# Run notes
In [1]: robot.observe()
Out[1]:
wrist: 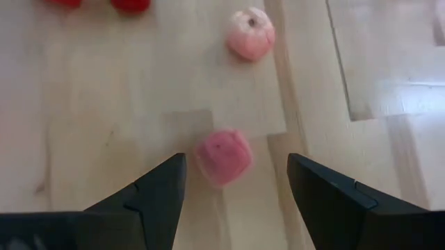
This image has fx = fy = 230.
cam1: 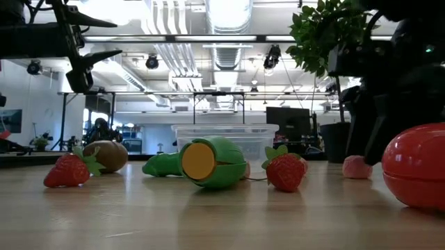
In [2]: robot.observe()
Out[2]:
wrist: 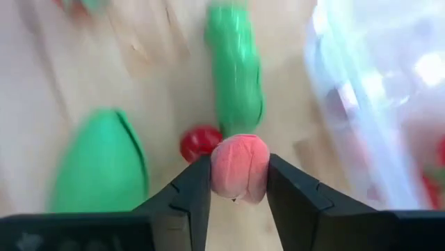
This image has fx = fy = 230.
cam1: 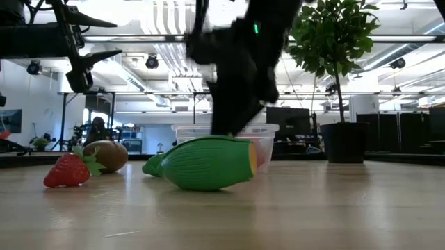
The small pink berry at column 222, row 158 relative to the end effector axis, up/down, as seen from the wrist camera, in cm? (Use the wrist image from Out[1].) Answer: up by 0.1 cm
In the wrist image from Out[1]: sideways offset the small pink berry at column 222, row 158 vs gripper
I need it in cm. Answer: left by 1.0 cm
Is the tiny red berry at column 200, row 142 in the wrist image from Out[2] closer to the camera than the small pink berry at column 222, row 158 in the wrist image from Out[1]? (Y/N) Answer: N
